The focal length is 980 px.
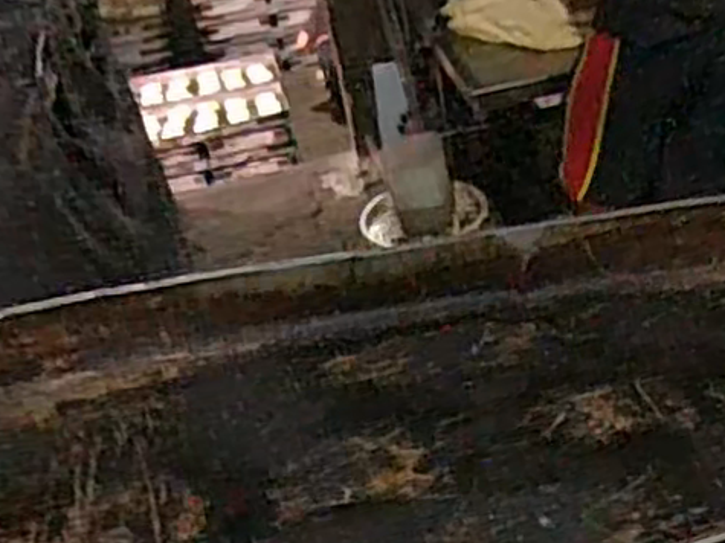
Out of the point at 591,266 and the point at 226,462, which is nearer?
the point at 226,462

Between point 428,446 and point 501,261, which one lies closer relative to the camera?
point 428,446

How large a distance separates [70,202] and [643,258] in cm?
128.6

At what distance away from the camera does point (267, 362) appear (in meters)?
0.743

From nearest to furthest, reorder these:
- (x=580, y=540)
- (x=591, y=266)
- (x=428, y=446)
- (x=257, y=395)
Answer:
(x=580, y=540), (x=428, y=446), (x=257, y=395), (x=591, y=266)

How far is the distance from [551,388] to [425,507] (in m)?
0.140

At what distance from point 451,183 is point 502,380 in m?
1.490

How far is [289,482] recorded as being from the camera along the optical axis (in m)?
0.625

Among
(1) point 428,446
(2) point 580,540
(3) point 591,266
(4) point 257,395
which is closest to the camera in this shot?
(2) point 580,540

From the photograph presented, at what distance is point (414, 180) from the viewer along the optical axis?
212.4cm

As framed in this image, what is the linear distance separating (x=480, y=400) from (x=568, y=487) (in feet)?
0.352

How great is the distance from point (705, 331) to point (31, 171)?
1.395 m

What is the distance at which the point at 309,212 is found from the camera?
2.985 m

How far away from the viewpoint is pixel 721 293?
774 mm

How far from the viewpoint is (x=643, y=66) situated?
2031 millimetres

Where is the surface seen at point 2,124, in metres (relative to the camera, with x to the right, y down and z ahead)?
(-0.593, -0.241, 1.881)

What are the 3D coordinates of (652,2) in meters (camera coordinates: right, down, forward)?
(0.599, -0.550, 1.996)

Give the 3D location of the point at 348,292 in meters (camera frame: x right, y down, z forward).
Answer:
(-0.006, 0.017, 0.758)

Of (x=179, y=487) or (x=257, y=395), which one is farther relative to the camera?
(x=257, y=395)

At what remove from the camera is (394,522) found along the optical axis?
1.878 ft

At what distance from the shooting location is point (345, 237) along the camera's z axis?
9.583 feet

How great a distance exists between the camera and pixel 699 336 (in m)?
0.721

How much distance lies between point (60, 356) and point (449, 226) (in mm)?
1456
